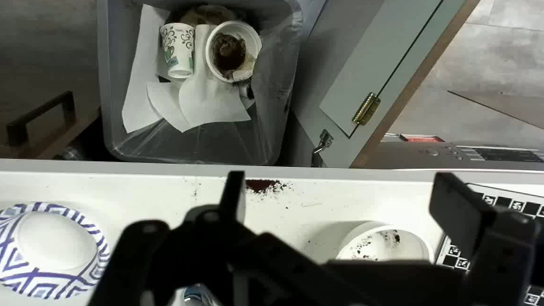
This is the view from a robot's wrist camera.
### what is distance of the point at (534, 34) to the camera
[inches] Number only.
53.2

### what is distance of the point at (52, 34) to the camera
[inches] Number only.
45.1

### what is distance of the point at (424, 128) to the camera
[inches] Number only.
30.5

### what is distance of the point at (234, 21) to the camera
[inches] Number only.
34.5

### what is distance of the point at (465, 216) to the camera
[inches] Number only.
5.2

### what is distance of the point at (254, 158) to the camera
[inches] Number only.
31.6

